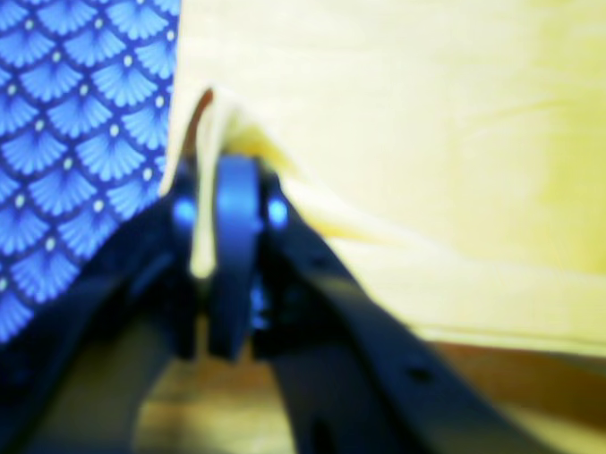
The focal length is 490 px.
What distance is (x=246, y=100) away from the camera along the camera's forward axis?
239 millimetres

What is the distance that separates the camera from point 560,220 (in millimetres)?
240

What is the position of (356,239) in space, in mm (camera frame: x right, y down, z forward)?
(21, 5, 211)

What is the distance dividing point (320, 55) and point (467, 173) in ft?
0.301

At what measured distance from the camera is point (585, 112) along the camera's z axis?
26.2 cm

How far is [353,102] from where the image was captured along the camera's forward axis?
246 millimetres

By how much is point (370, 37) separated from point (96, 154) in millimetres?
151

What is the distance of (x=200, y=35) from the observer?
244 millimetres

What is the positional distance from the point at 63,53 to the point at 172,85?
2.32 inches

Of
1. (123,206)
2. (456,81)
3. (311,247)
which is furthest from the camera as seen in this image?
(456,81)

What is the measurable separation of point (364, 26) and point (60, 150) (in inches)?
6.56

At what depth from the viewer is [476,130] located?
0.821ft

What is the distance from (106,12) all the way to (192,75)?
0.059m

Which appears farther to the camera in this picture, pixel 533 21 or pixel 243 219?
pixel 533 21

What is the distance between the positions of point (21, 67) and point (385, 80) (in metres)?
0.183

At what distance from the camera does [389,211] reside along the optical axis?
229mm

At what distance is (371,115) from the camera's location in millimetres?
245

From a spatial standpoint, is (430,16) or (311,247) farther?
(430,16)

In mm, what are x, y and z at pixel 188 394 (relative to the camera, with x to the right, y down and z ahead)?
(-47, 68, 193)

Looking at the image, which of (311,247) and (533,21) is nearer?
(311,247)

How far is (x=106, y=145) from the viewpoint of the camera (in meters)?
0.220

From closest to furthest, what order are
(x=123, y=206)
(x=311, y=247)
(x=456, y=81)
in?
(x=311, y=247) → (x=123, y=206) → (x=456, y=81)

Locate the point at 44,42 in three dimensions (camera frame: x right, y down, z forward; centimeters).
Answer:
(-13.2, -9.5, 22.8)
